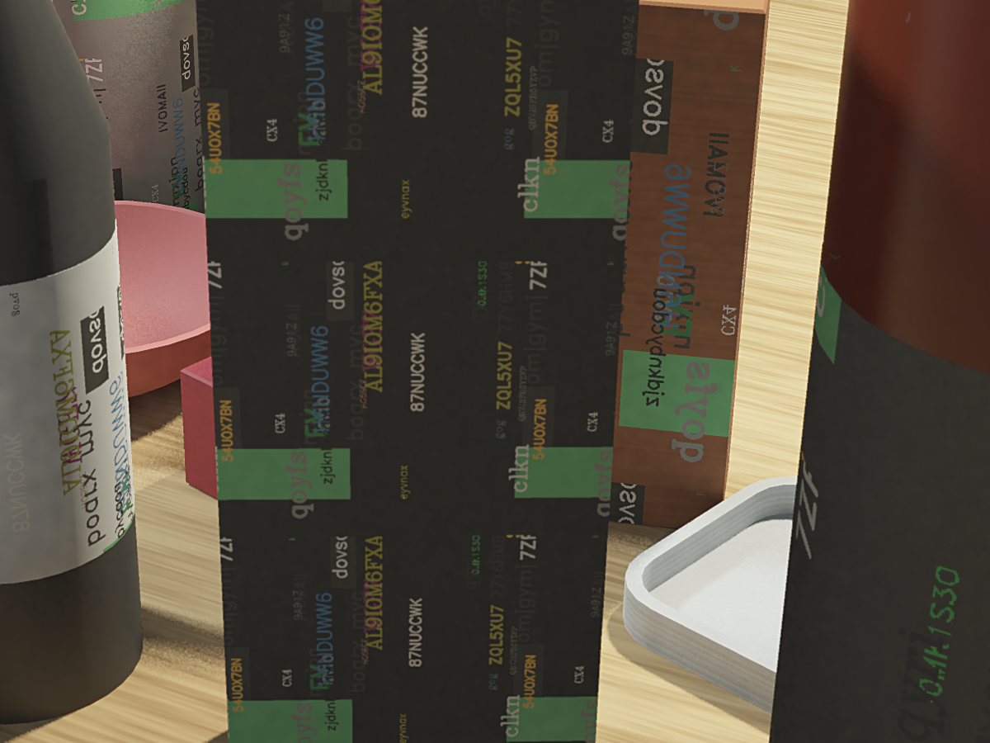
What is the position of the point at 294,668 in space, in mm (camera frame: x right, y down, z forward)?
(-39, 57, 411)

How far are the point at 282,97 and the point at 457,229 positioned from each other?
38 millimetres

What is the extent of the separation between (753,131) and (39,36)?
181 millimetres

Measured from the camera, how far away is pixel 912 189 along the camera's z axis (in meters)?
0.341

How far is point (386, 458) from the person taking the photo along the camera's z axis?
15.36 inches

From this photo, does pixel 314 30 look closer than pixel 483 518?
Yes

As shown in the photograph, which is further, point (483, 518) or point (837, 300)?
point (483, 518)

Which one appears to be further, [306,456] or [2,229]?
[2,229]

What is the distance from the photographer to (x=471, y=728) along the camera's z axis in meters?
0.421

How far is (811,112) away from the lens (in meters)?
0.867

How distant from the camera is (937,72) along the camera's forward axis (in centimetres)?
33.0

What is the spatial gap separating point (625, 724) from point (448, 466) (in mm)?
143

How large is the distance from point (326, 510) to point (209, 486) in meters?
0.206

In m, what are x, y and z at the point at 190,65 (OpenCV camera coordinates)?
(-0.101, -0.102, 0.709)

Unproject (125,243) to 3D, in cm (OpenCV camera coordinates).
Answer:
(-12.1, -4.2, 69.5)

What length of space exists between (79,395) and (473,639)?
0.390ft

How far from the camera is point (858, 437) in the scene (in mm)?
368

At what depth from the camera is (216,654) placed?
1.744ft

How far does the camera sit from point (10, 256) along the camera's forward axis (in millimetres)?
449

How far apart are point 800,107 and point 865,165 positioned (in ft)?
1.740

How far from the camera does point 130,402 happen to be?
643 mm

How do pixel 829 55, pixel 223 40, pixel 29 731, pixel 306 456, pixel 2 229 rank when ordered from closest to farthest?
1. pixel 223 40
2. pixel 306 456
3. pixel 2 229
4. pixel 29 731
5. pixel 829 55

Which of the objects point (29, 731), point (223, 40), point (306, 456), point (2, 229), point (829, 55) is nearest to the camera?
point (223, 40)
